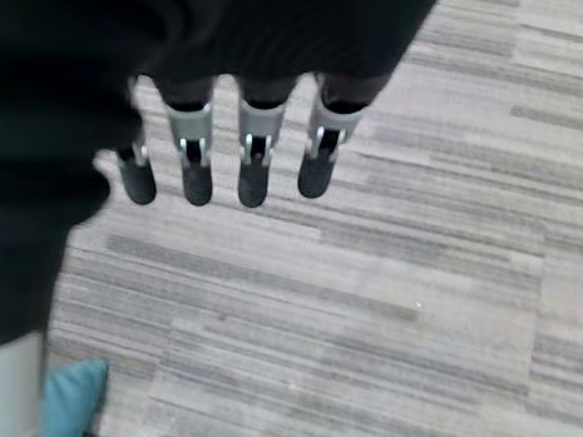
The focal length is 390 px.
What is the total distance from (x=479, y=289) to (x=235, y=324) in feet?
1.153

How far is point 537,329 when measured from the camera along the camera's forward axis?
588mm

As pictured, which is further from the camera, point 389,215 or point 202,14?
point 389,215

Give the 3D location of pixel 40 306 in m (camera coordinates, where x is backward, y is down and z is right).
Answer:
(-0.056, 0.013, -0.039)

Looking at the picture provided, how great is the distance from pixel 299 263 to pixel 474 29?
51.6 cm

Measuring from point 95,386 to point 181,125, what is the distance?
0.485m

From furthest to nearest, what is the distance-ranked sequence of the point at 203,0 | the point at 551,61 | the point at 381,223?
1. the point at 551,61
2. the point at 381,223
3. the point at 203,0

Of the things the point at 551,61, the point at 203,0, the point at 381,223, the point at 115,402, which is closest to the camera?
the point at 203,0

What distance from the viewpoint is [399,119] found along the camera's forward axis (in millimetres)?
701

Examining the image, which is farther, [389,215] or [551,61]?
[551,61]

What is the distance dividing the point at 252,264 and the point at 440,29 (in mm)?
528

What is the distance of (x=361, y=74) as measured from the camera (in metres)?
0.091

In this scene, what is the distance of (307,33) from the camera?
7.7 cm

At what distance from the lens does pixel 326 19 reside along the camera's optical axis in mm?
75

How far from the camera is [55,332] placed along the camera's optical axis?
1.731 ft

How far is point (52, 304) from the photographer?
0.193 ft

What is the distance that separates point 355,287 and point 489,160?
0.293 meters

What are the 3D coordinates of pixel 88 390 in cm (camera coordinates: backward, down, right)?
(-47.3, 22.7, -26.9)

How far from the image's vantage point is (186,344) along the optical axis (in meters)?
0.539

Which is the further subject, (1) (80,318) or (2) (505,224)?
(2) (505,224)

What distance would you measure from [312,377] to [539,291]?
342 mm

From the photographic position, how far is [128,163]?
5.86 inches

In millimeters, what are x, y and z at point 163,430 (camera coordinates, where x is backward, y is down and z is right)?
(-494, 289, -173)
